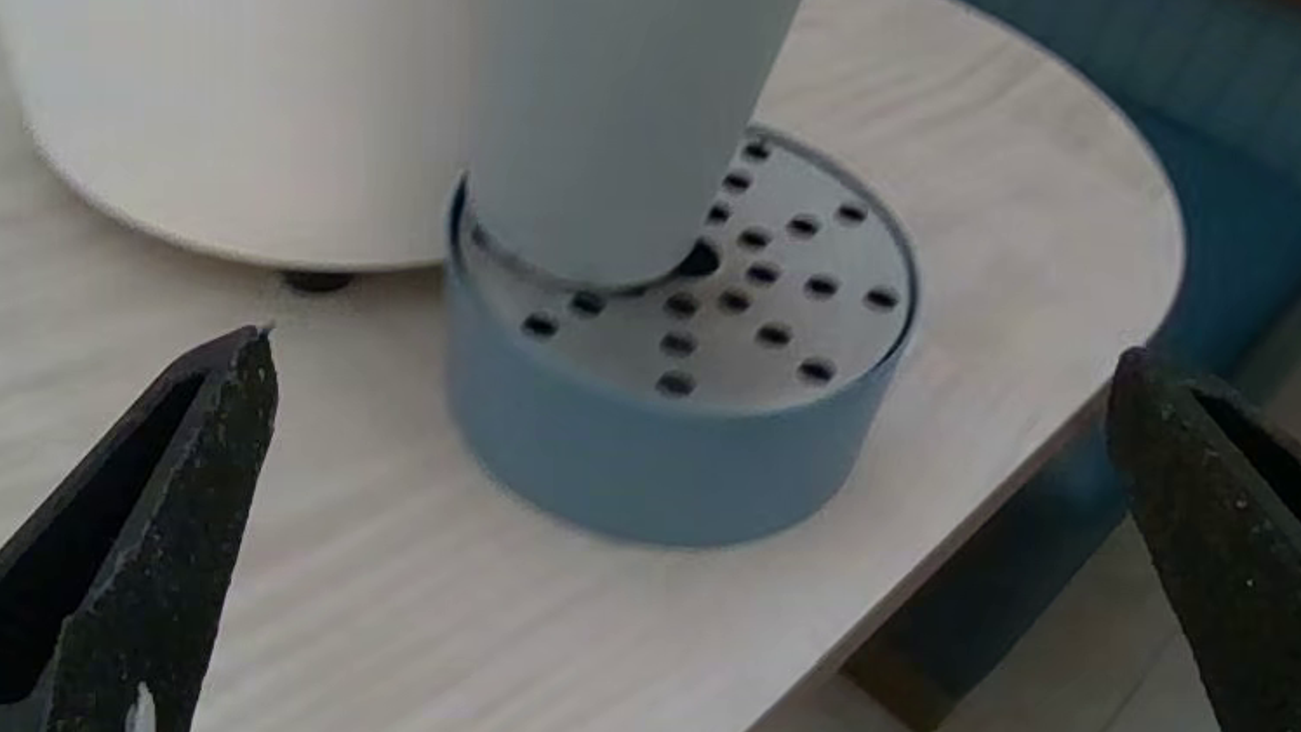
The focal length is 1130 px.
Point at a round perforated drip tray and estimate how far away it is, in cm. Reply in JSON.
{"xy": [663, 404], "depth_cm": 24.5}
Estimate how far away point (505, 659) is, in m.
0.253
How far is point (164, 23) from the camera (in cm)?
26.8
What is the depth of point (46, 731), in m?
0.074
